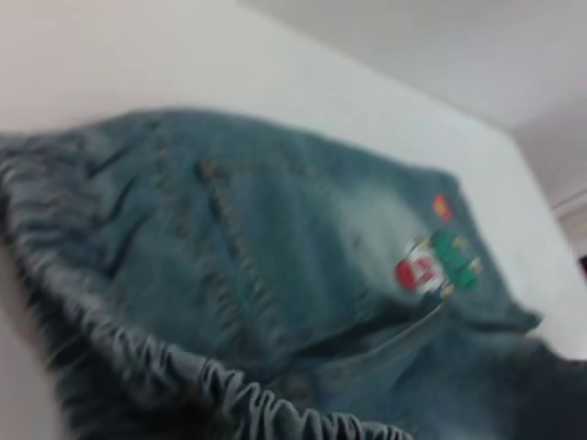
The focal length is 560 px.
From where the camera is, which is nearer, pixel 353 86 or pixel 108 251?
pixel 108 251

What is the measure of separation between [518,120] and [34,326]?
79.3 centimetres

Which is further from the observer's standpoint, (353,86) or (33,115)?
(353,86)

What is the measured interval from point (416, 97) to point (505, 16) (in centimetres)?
13.1

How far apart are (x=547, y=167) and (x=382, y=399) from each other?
909 millimetres

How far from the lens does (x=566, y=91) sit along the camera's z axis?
0.80 meters

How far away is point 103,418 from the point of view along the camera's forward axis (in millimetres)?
206

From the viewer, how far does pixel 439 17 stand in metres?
0.55

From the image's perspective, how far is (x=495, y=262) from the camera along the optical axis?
596 millimetres

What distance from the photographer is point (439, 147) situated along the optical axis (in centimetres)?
65.2

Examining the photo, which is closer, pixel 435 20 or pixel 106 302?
pixel 106 302

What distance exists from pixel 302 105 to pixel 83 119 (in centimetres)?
21.3

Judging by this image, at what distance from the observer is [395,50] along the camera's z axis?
0.58 metres

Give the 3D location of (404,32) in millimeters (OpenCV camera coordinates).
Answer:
(116, -189, 557)

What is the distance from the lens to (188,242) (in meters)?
0.28

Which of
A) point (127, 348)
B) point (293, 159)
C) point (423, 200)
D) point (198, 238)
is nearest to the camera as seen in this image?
point (127, 348)

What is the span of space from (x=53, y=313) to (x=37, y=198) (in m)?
0.05

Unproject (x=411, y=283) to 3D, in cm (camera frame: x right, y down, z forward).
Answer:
(9.8, 4.8, 44.3)

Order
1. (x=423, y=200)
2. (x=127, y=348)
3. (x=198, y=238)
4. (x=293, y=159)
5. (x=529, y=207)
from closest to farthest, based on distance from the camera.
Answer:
(x=127, y=348), (x=198, y=238), (x=293, y=159), (x=423, y=200), (x=529, y=207)

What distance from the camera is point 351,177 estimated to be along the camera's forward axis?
0.45m

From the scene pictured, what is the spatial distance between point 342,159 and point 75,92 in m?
0.22

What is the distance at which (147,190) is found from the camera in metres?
0.27

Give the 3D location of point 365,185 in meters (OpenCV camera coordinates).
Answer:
(0.065, -0.031, 0.462)
